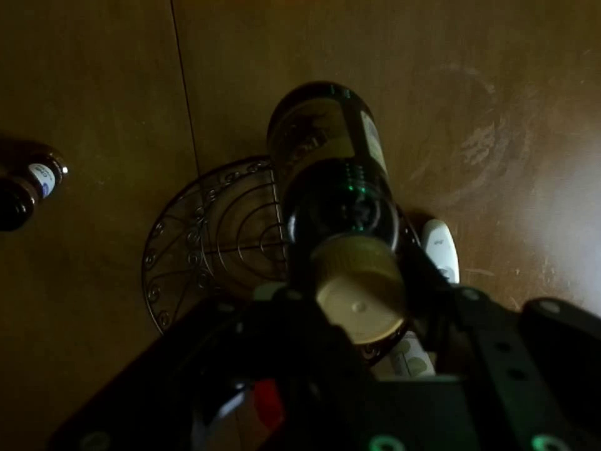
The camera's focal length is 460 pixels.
Estimate the camera's range to pixel (427, 237). Answer in cm.
57.8 centimeters

How far is pixel (191, 299) located from pixel (427, 237)? Answer in cm.
31.9 centimeters

distance pixel (141, 104) and pixel (52, 222)
Answer in cm.
19.7 centimeters

Tell me the distance from the camera to pixel (191, 299). Answer in cm.
62.0 centimeters

